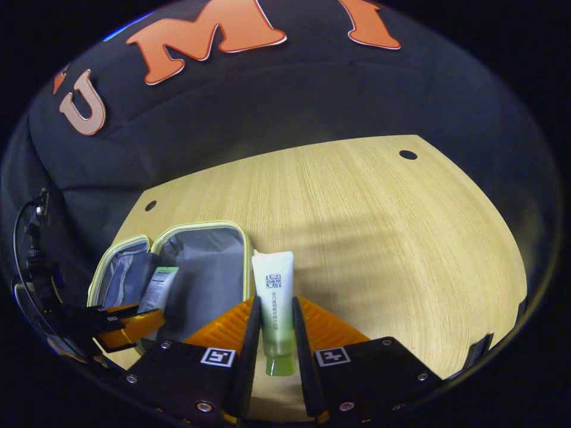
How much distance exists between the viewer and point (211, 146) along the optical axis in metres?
0.506

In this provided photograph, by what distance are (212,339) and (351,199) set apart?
0.372 meters

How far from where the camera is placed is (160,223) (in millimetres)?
461

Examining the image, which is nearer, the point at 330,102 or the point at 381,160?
the point at 330,102

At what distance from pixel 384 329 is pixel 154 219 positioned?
0.637m

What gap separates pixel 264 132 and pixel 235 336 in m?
0.527

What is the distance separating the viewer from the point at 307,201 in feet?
1.331

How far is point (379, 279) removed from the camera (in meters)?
0.254

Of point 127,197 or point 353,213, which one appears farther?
point 127,197

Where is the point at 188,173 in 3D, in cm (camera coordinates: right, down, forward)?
(-33.4, -16.2, 59.0)

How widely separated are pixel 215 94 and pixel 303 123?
25.3cm

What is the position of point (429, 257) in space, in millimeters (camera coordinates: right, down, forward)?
(252, 80, 251)

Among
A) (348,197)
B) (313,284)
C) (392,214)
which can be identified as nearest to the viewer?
(313,284)

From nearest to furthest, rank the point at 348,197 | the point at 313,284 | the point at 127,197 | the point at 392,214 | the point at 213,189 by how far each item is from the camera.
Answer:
1. the point at 313,284
2. the point at 392,214
3. the point at 348,197
4. the point at 213,189
5. the point at 127,197

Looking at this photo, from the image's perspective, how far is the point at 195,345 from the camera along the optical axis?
64mm

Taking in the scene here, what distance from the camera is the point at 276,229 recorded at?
36.9 centimetres

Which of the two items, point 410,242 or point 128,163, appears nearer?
point 410,242

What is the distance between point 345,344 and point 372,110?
22.52 inches

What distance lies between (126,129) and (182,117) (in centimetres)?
20.1

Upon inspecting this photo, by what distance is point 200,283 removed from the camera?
11.83 inches

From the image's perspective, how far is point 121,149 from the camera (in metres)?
0.418

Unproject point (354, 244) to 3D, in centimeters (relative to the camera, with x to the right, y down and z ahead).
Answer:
(12.0, 5.9, 30.9)

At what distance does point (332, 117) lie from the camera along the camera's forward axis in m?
0.447
